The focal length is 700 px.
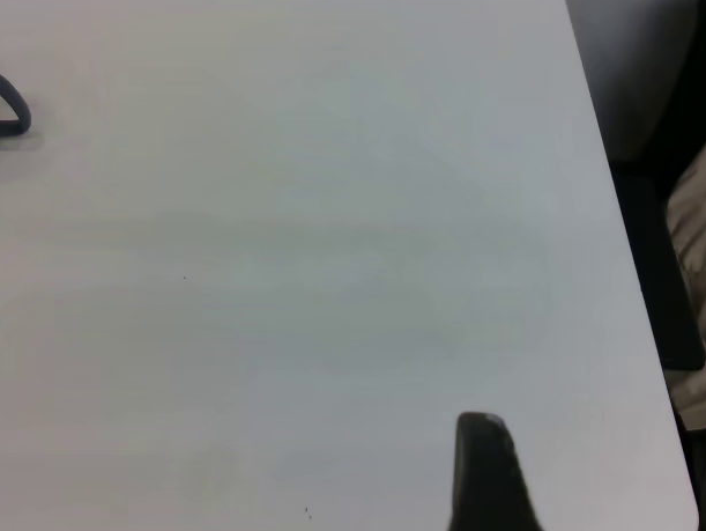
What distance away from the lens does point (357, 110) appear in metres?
0.615

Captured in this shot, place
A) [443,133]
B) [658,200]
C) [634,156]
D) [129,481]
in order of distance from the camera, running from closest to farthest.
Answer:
[129,481], [443,133], [658,200], [634,156]

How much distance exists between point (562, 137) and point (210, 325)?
34.2 cm

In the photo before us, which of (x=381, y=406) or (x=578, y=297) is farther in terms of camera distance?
(x=578, y=297)

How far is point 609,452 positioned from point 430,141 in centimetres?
28.4

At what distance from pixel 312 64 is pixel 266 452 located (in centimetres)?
35.4

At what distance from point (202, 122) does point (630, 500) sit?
0.433 meters

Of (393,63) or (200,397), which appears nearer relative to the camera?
(200,397)

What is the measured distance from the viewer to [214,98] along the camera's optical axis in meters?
0.609

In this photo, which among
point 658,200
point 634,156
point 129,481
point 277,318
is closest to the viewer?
point 129,481

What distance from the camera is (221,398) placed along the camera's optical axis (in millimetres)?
477

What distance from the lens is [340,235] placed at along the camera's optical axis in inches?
21.63

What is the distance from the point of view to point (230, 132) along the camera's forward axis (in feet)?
1.944

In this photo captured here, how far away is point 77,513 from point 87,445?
42 millimetres

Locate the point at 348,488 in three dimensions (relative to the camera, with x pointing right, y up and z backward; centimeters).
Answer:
(-0.3, -14.4, -45.4)

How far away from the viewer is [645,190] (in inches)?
41.58

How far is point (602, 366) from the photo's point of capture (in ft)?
1.676

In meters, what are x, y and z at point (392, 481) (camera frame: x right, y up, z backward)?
(0.025, -0.141, -0.458)

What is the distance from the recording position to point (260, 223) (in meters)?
0.549

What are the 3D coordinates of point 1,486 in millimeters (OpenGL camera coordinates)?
(-219, -138, -438)

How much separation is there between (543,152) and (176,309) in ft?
1.094

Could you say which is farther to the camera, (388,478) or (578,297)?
(578,297)

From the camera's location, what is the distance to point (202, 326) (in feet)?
1.648
